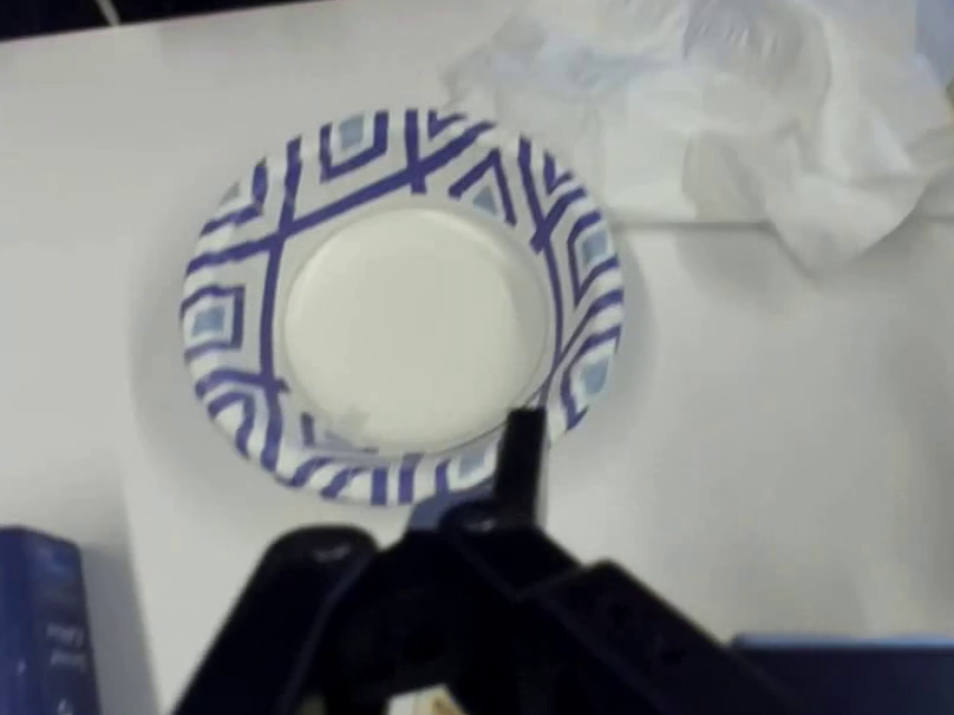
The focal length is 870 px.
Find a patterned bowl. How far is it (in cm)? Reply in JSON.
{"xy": [411, 323], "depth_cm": 33.1}
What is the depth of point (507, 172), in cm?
32.8
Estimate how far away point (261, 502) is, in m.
0.304
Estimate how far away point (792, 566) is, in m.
0.314
